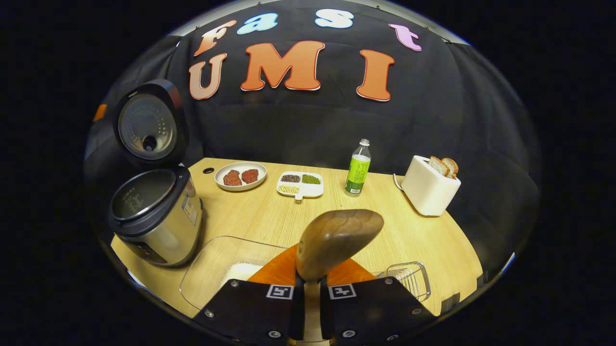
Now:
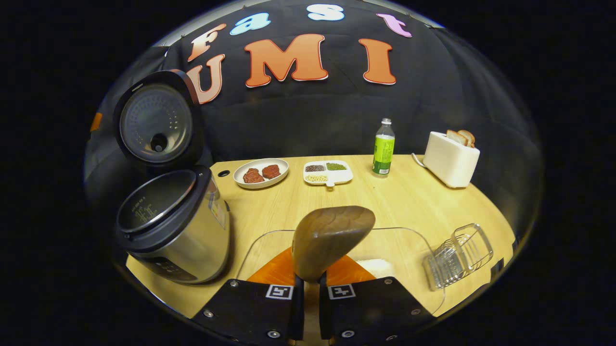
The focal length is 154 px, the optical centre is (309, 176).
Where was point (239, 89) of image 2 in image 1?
[235, 90]
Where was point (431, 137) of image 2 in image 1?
[413, 161]
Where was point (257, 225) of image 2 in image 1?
[225, 224]
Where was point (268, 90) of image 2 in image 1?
[260, 95]
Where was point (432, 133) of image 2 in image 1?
[415, 157]
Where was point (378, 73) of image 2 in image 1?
[372, 88]
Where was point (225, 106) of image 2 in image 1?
[220, 105]
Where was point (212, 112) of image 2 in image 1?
[207, 109]
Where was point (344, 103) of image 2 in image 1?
[332, 116]
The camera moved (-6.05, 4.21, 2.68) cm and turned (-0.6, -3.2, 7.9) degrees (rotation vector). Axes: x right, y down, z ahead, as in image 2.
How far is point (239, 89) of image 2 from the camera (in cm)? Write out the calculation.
Same point in image 1: (235, 90)
Lens distortion: too large to triangulate
Estimated depth: about 55.5 cm
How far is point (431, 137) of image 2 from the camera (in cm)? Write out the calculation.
Same point in image 1: (413, 161)
Lens distortion: too large to triangulate
Estimated depth: about 44.0 cm
